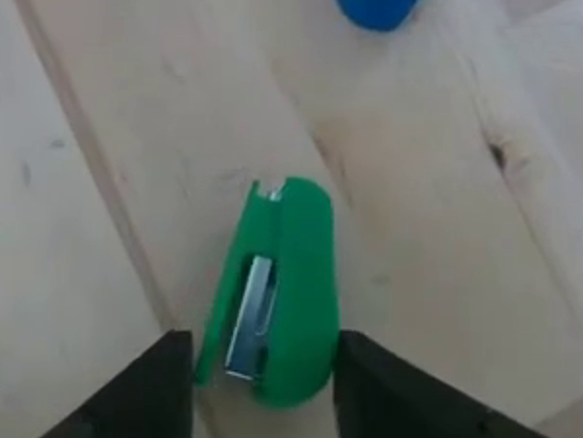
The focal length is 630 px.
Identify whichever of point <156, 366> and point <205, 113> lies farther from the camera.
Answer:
Point <205, 113>, I'd say.
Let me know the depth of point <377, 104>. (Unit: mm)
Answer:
I'd say 135mm.
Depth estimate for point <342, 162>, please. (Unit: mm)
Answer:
Estimated at 130mm.
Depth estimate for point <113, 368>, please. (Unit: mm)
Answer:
About 114mm from the camera.
